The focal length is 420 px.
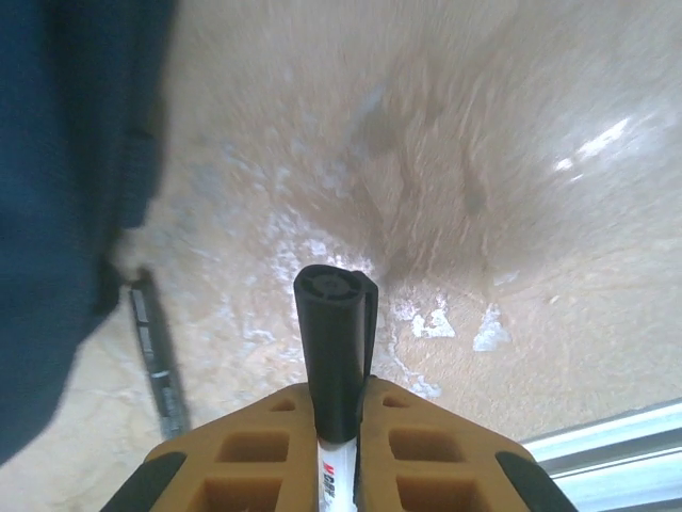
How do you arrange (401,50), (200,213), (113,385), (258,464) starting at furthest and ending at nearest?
1. (113,385)
2. (200,213)
3. (401,50)
4. (258,464)

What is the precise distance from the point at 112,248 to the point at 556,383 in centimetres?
14.0

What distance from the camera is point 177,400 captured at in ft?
0.508

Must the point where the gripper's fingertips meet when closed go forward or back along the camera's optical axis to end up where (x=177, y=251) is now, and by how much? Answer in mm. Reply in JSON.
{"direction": "forward", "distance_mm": 32}

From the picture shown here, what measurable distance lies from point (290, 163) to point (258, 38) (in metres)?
0.028

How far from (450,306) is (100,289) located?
107mm

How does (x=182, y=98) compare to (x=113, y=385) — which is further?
(x=113, y=385)

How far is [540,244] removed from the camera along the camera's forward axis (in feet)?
0.325

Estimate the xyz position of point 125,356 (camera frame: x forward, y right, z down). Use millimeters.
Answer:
(157, -83, 39)

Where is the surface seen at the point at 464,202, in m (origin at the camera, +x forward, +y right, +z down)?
(0.098, 0.028, -0.012)

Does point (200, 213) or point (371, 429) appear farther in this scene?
point (200, 213)

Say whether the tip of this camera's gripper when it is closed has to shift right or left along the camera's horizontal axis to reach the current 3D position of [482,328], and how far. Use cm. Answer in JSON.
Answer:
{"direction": "right", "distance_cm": 3.7}

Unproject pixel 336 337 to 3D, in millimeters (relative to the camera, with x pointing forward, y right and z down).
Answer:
(66, -1, 13)

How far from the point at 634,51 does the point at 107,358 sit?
184 mm

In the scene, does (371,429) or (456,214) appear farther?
(456,214)

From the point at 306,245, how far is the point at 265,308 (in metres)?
0.028

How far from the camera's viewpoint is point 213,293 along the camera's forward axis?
0.429 feet

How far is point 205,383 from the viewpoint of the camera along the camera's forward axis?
154 millimetres

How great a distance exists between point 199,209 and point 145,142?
0.072ft

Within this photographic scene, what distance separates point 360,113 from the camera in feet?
0.307

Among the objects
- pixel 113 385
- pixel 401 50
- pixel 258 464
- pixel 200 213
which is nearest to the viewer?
pixel 258 464

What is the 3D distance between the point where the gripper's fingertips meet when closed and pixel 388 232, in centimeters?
4.5

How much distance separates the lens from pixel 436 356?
0.405 ft

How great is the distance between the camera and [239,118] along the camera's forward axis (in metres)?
0.101

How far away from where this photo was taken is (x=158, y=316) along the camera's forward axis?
13.7 cm

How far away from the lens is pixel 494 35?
0.080 metres

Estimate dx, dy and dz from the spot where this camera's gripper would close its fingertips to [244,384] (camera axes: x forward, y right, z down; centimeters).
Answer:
(5.6, -3.6, 1.1)
